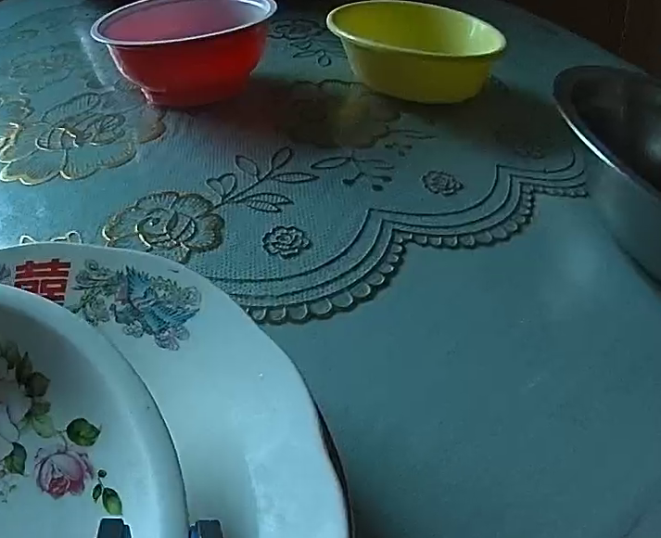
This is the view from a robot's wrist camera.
Is the spot at (349,382) nearer to the camera than the spot at (332,5), or the other way round?
Pretty sure it's the spot at (349,382).
Which one's further back, the spot at (527,228) or the spot at (350,84)?
The spot at (350,84) lies farther out.
How far back from the lens is the spot at (56,442)?
The camera is 13.5cm from the spot at (56,442).
How far does the camera sit from the spot at (359,309)?
It's roughly 22.6cm from the lens.
What depth does the camera see the spot at (465,29) at?
38.0cm from the camera.
How far off is the spot at (349,382) from the spot at (350,84)?
Roughly 24.3cm.
Measure the spot at (56,442) to the spot at (332,5), straight line.
approx 49.9cm
